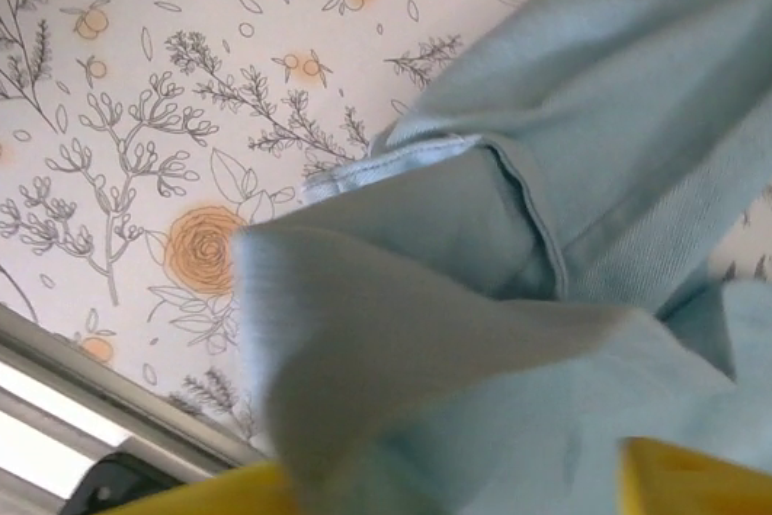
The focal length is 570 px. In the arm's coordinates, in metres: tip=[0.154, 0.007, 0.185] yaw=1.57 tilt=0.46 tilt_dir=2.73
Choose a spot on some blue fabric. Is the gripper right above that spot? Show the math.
Blue fabric: at (524, 210)
Where the gripper would land: (402, 324)
Offset right in the image ≈ 0.048 m
Offset up in the image ≈ 0.050 m
Image right, in the arm's axes = (cos(yaw), sin(yaw)) = (cos(1.57), sin(1.57)) = (0.001, 1.000)
Image up, in the arm's axes = (-sin(yaw), cos(yaw)) = (-1.000, 0.001)
Move = offset right × image right + offset up × image up = 0.048 × (0.001, 1.000) + 0.050 × (-1.000, 0.001) = (-0.050, 0.048) m
Target = tip + move = (0.154, 0.007) + (-0.050, 0.048) = (0.104, 0.055) m
Distance to move = √((-0.050)² + 0.048²) = 0.069 m
Lined up (within 0.02 m)? 0.069 ≥ 0.02, so no
